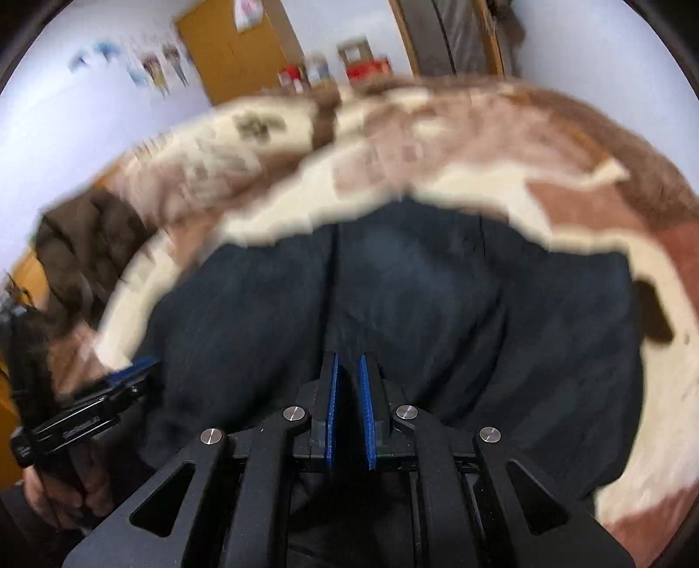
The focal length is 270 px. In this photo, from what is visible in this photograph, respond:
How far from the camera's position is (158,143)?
1.737 ft

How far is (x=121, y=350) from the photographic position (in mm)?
355

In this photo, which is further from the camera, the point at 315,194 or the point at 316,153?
the point at 316,153

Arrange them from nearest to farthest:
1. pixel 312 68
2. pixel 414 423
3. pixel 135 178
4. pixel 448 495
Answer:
pixel 448 495 < pixel 414 423 < pixel 135 178 < pixel 312 68

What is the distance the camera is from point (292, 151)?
1.872ft

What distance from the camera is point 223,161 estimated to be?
0.529 m

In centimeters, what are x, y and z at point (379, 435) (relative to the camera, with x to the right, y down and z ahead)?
(0.9, 4.0, 6.8)

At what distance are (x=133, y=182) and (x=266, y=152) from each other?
40.1 cm

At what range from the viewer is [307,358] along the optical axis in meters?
0.130

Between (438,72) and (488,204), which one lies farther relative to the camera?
(438,72)

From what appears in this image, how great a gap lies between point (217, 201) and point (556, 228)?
65.6cm

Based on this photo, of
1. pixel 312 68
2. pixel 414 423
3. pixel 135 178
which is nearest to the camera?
pixel 414 423

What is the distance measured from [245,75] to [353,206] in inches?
87.15

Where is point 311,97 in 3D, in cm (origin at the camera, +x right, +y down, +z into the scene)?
(-10.6, -58.7, 64.1)

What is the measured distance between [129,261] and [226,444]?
73.3 cm

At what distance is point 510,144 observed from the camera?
1.216 ft

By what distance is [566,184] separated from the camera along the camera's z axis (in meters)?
0.255

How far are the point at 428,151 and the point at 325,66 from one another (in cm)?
235.2

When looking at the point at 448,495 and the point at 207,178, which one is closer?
the point at 448,495

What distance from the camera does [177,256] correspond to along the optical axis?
49.3cm

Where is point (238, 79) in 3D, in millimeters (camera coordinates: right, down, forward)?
(-914, -1797, 1579)

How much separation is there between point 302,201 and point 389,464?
451mm

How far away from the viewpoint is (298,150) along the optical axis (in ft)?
1.880
